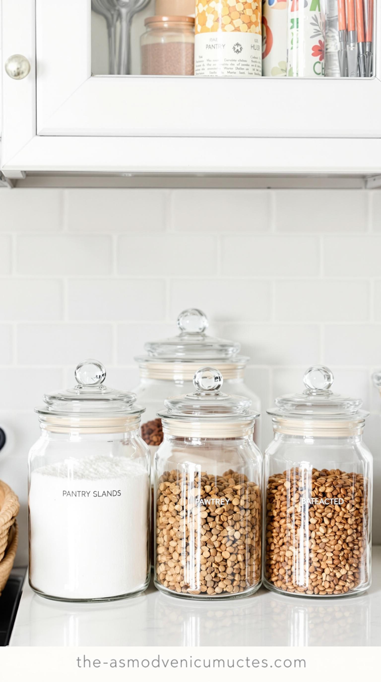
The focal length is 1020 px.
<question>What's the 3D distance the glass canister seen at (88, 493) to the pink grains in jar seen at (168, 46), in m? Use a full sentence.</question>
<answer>A straight line from the glass canister seen at (88, 493) to the pink grains in jar seen at (168, 46) would be 0.518 m long.</answer>
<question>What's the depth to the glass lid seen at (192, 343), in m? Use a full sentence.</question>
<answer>The glass lid seen at (192, 343) sits 1.356 m from the camera.</answer>
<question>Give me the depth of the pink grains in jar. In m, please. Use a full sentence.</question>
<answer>The camera's distance to the pink grains in jar comes out to 1.164 m.</answer>
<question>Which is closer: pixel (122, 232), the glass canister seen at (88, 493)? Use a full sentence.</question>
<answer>Between pixel (122, 232) and the glass canister seen at (88, 493), the one more in the foreground is the glass canister seen at (88, 493).</answer>
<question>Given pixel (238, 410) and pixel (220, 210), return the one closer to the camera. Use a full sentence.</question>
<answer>Comparing pixel (238, 410) and pixel (220, 210), the smaller distance from the camera belongs to pixel (238, 410).</answer>
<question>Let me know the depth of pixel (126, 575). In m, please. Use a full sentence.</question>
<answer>From where the picture was taken, pixel (126, 575) is about 1.185 m away.</answer>
